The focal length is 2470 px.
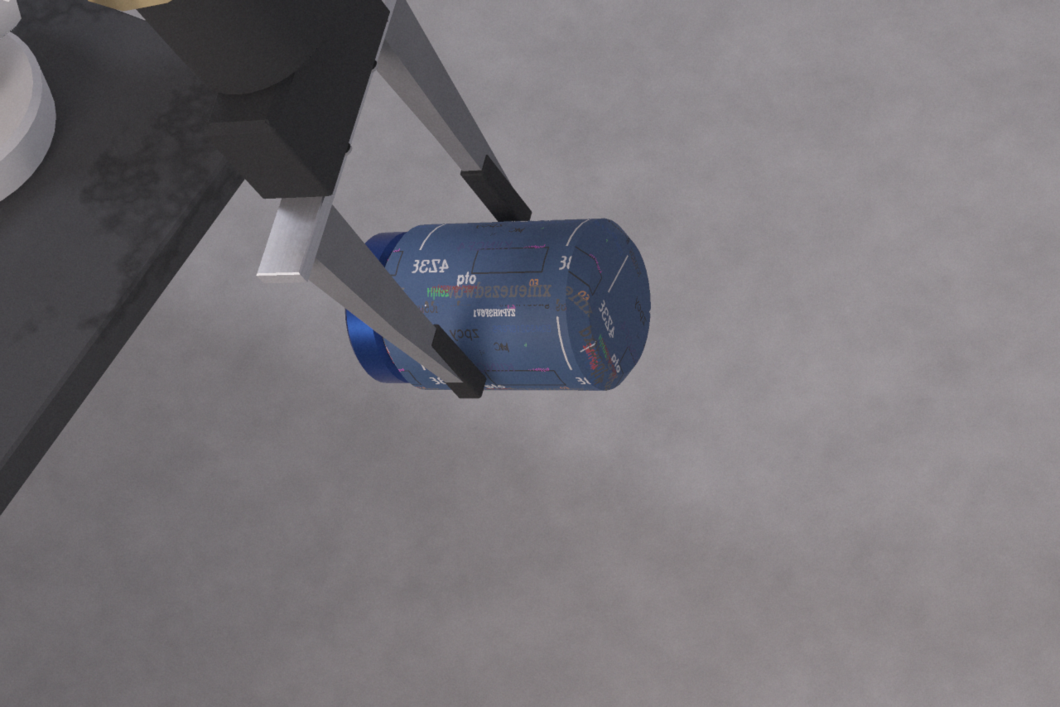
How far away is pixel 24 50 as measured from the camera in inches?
53.93

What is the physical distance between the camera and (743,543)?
1.972 m

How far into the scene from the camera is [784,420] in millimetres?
2028

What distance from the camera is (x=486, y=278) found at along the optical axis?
90.9cm

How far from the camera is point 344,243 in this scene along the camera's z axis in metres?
0.835

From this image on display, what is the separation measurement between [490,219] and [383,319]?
1.320 meters

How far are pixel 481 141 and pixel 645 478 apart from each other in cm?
111.4

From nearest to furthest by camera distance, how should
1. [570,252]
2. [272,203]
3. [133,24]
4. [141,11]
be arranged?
[141,11] < [570,252] < [133,24] < [272,203]

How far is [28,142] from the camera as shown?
1346 mm

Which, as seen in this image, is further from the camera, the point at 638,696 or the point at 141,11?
the point at 638,696

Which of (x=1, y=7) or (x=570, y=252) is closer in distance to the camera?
(x=570, y=252)

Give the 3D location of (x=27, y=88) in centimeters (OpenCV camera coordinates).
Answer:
(-27.5, -14.5, 135.3)

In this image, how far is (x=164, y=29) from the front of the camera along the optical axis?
77.0cm

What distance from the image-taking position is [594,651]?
1936 millimetres

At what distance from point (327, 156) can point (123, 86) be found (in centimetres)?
60.9

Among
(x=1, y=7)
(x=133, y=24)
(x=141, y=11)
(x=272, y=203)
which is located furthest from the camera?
(x=272, y=203)

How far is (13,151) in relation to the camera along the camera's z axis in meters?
1.337

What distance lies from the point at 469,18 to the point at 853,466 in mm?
599

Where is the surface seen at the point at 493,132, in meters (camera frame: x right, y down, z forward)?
(-0.033, -0.199, 2.228)

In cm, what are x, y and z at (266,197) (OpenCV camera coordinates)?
(-8.8, -5.2, 82.6)

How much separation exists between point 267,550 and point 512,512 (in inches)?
8.00

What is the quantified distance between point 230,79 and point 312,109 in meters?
0.032

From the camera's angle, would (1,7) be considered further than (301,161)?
Yes
